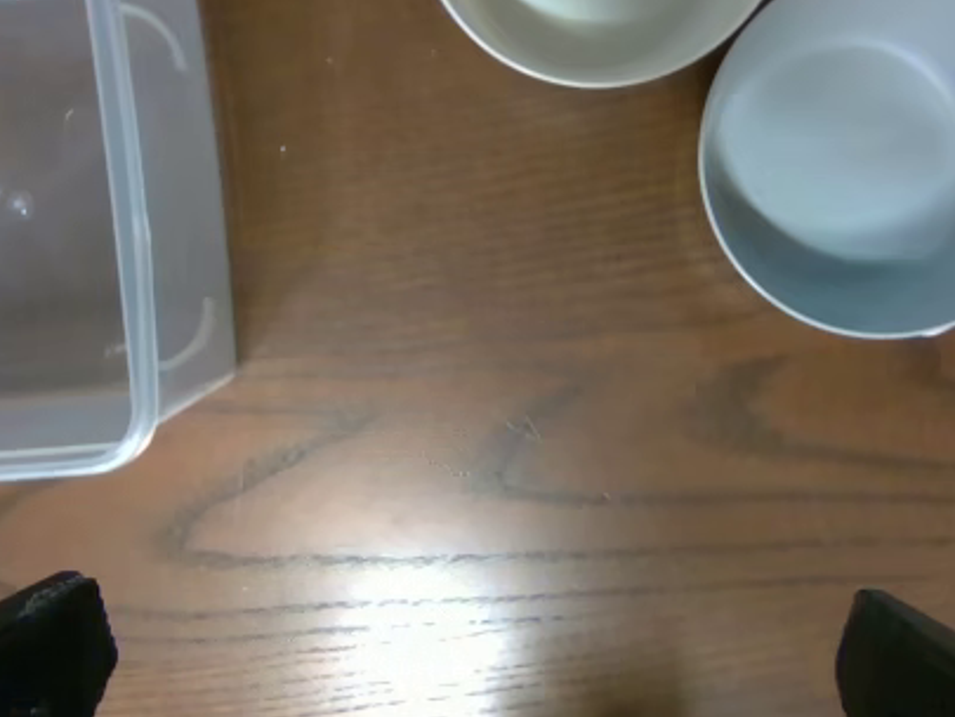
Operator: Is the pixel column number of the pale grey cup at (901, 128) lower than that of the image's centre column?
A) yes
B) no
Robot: B
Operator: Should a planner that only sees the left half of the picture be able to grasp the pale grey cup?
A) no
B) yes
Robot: A
